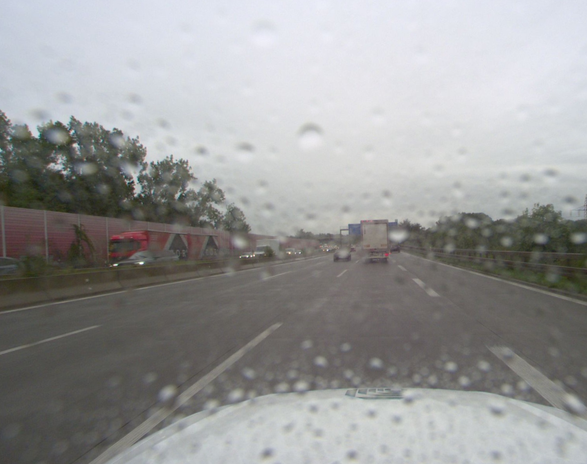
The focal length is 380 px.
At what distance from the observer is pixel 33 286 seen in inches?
545

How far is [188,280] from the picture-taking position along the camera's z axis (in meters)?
21.5

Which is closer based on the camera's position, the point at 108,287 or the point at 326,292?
the point at 326,292

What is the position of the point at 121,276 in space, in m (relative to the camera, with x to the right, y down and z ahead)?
(-6.96, 1.88, 17.85)

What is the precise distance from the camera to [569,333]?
17.8 ft

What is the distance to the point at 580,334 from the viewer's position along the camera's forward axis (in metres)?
5.33

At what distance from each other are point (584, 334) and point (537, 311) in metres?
2.18

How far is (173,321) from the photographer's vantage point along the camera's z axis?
9003 mm

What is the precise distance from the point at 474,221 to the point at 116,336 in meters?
72.6

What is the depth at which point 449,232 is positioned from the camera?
199ft

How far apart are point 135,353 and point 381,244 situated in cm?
2910

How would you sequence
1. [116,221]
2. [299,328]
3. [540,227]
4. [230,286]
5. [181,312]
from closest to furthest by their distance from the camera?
[299,328]
[181,312]
[230,286]
[540,227]
[116,221]

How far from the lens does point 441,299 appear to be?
9.96 meters

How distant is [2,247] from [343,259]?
95.6 ft

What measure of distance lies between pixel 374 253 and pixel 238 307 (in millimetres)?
24607

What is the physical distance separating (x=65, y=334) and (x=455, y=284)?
11.5 metres

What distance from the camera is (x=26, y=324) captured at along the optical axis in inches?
376

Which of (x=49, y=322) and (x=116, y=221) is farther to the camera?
(x=116, y=221)

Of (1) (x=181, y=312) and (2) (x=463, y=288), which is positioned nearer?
(1) (x=181, y=312)

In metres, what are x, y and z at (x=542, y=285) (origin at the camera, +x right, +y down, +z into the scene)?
(8.37, 1.77, 11.30)

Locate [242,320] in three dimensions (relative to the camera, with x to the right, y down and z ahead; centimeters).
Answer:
(-99, 187, 843)

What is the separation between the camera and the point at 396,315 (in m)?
8.02

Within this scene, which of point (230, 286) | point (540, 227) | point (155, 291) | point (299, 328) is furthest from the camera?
point (540, 227)
